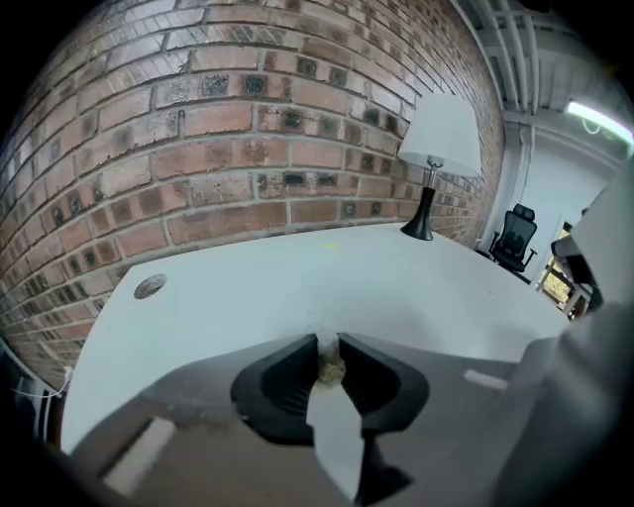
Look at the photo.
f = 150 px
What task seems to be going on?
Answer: A gripper seems to be holding a small, pale object over a white table.
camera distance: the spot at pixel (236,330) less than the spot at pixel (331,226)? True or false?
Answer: true
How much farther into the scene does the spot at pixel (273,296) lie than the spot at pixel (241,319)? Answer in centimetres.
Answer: 3.1 centimeters
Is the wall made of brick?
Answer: Yes, the wall behind the table is made of brick.
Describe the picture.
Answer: A black two-fingered gripper is over a white table with a white-shaded lamp on it, beside a brick wall, with a black office chair in the background.
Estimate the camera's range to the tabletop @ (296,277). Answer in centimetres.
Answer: 19.7 centimeters
